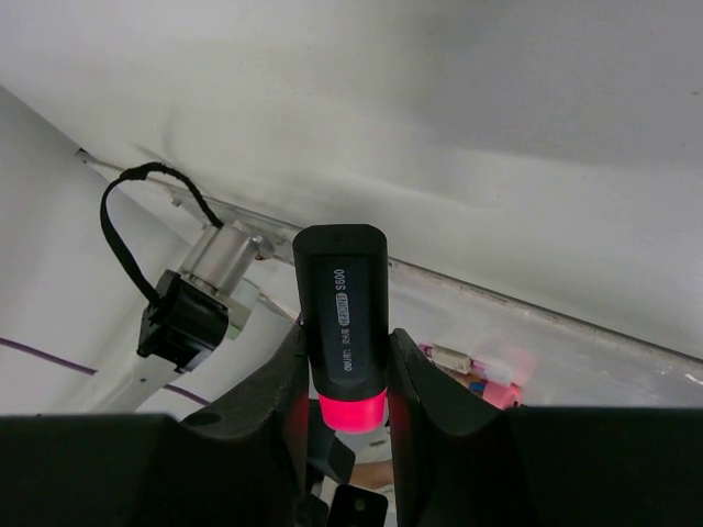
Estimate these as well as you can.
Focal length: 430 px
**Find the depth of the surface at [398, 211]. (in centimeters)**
28.4cm

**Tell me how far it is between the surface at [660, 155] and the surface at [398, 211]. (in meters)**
0.159m

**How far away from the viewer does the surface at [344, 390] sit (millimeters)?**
144mm

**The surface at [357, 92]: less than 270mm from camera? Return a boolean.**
True

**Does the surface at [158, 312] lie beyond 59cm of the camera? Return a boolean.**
False

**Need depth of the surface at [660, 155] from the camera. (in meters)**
0.145m

